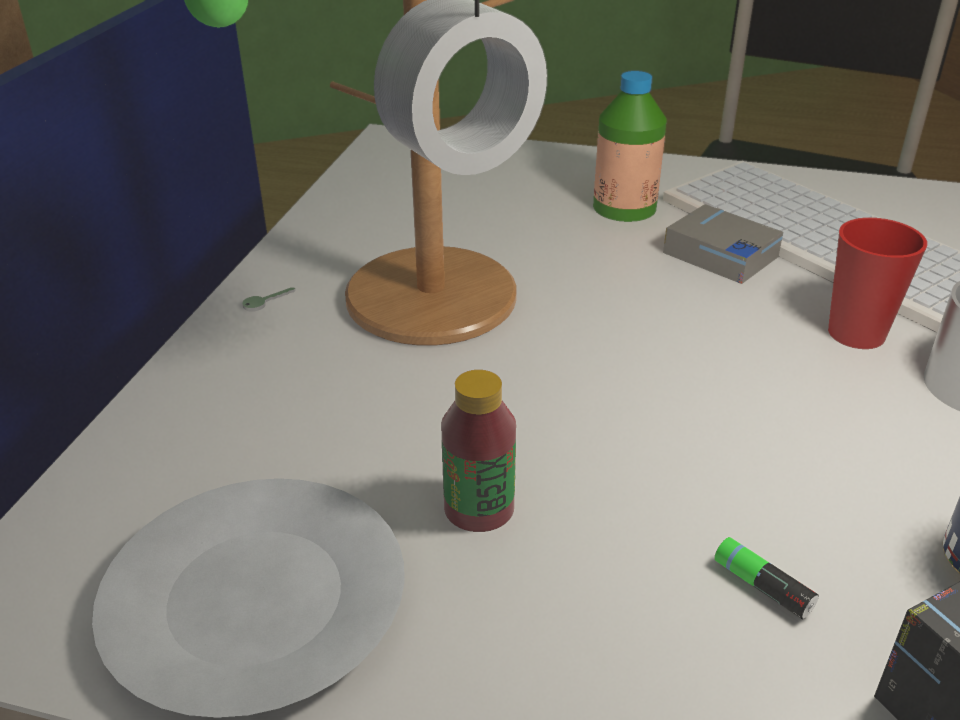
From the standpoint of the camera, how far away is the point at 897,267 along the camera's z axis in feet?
2.511

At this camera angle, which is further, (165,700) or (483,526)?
(483,526)

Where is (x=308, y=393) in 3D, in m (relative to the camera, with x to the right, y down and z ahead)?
(-0.139, 0.027, 0.777)

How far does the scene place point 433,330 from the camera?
825 mm

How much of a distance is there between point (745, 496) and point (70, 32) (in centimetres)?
288.6

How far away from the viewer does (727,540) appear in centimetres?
61.8

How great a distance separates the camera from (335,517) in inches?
25.46

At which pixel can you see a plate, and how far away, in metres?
(248, 597), 0.600 metres

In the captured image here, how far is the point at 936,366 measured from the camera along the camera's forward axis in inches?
30.04

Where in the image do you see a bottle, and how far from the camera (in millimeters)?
[478, 454], 610 millimeters

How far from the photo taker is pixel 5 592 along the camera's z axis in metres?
0.610

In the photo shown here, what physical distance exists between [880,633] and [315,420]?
0.424m

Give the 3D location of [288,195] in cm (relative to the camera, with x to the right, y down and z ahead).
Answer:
(-59.5, -51.1, 298.3)

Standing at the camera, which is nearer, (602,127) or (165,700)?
(165,700)

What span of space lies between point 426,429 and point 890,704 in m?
0.366

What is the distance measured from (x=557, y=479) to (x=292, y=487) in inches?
7.40

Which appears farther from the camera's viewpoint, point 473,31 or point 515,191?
point 515,191

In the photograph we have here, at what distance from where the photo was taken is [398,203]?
3.454 feet

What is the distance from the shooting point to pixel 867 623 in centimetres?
58.7
